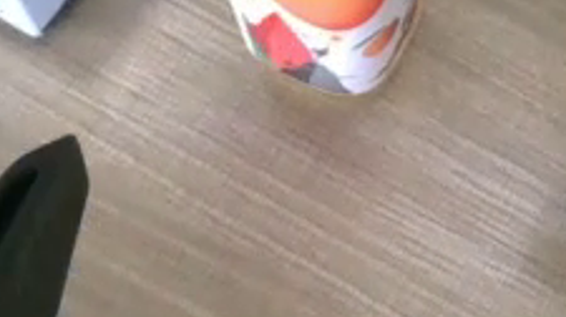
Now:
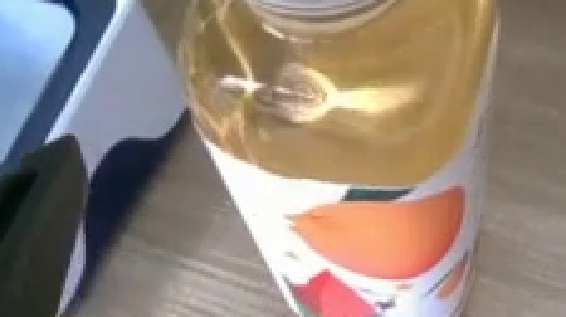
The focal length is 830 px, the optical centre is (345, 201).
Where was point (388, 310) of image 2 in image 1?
[322, 57]
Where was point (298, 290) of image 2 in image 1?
[252, 29]
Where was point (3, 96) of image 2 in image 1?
out of view
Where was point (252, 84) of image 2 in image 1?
out of view
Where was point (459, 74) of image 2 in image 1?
out of view
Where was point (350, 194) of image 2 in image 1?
out of view
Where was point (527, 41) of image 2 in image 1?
out of view
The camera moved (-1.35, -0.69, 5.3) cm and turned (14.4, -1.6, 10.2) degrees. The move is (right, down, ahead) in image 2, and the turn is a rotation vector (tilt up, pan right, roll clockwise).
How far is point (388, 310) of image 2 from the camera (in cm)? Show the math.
Same point in image 1: (322, 57)
Lens distortion: small
Without the rotation = (322, 57) rotated by (-14.4, 1.6, -10.2) degrees = (339, 270)
Parallax in x = 339 − 388 = -49 px
Pixels from centre = 339 − 345 = -6 px
Depth = (focal length × move right − pixels from centre × move ahead) / parallax = (830 × (-1.35) − (-6) × 5.3) / (-49) = (-1120.5 − (-31.8)) / (-49) = -1088.7 / (-49) = 22.2 cm
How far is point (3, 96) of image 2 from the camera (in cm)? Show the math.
Same point in image 1: out of view, so can't triangulate
Estimated depth ≈ 26.8 cm
